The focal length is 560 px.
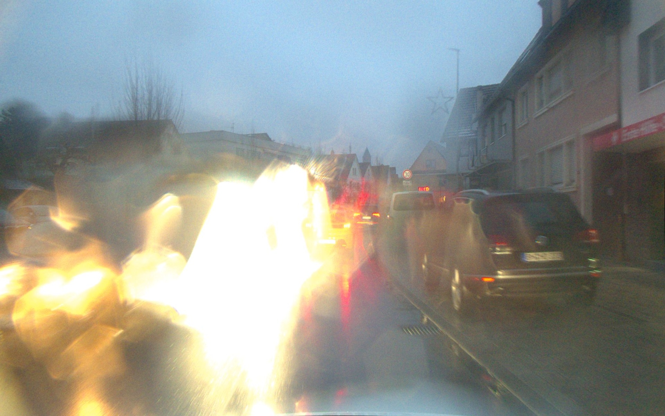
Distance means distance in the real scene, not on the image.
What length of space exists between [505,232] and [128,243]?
4.91 metres

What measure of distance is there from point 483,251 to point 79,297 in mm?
4989

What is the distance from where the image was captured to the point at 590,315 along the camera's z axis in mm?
7447

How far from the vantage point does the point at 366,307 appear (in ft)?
28.3

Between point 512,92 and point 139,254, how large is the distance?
22439mm

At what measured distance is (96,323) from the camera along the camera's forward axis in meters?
6.33

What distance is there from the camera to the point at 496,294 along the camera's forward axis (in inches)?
290

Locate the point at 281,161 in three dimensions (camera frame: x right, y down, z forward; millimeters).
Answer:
(-8004, -5906, 79357)

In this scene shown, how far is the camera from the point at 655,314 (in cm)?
738

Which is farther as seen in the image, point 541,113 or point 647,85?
point 541,113

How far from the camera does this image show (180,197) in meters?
58.6

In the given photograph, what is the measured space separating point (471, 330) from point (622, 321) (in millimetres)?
1892

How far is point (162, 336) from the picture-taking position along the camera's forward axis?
6.78 metres

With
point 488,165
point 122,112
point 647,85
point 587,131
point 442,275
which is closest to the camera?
point 442,275

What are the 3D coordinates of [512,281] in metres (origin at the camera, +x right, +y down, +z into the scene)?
(2.23, 0.94, 7.17)

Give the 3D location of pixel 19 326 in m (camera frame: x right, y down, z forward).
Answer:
(-3.44, 1.25, 6.03)

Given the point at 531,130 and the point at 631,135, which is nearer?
the point at 631,135

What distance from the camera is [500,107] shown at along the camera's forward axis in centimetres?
2920

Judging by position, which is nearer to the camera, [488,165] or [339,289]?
[339,289]

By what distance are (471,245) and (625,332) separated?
2.05 m

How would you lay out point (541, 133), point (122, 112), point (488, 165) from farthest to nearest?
point (488, 165)
point (541, 133)
point (122, 112)

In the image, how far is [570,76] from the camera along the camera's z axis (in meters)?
19.0

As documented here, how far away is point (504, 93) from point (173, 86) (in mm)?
16087
